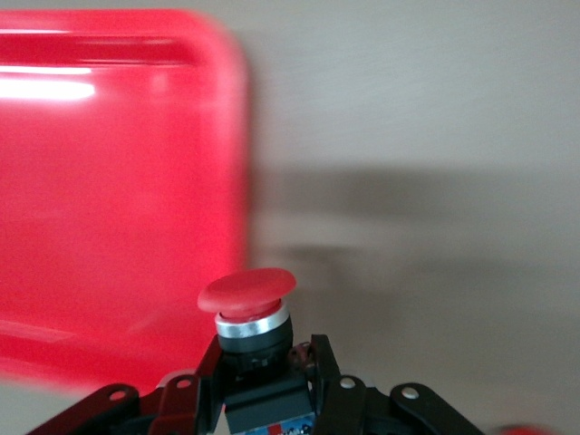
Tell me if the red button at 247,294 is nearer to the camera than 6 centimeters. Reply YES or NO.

NO.

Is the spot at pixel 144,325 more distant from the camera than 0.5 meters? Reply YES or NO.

NO.

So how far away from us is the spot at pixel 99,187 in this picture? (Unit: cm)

25.6

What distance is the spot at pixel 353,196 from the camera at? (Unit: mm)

218

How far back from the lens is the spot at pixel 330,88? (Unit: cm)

20.4

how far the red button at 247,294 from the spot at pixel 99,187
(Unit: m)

0.185

